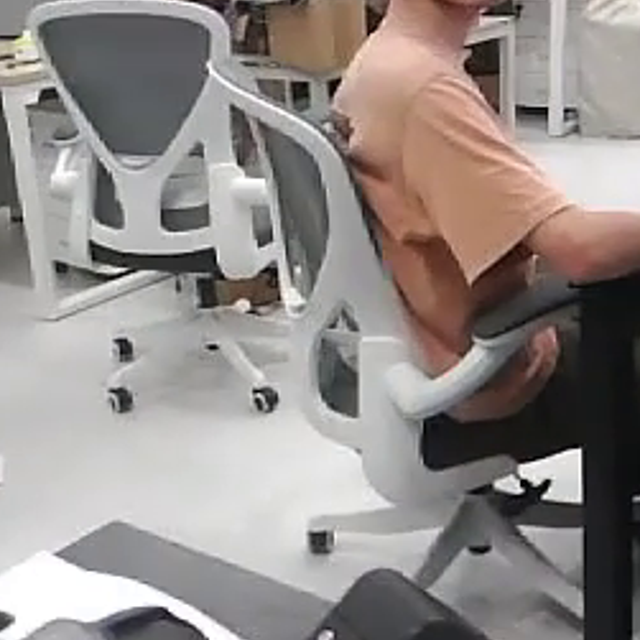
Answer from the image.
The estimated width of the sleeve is 0.14 m.
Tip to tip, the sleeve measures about 0.22 m.
